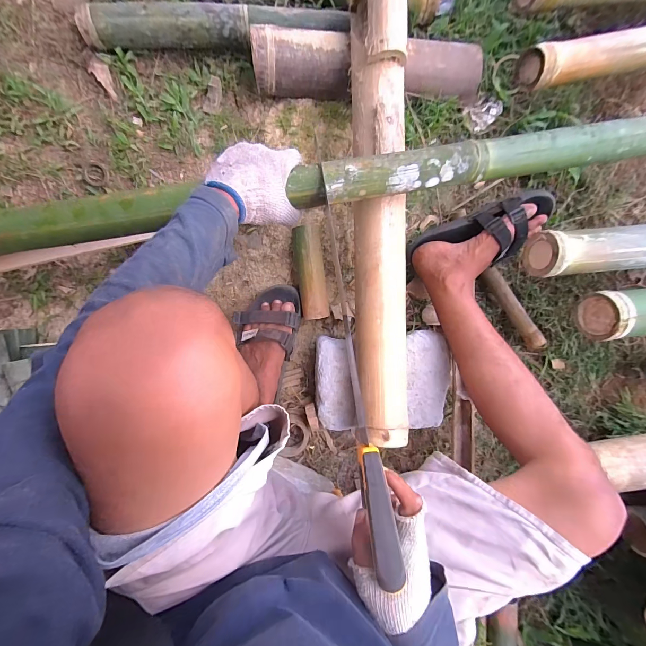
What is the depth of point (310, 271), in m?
0.60
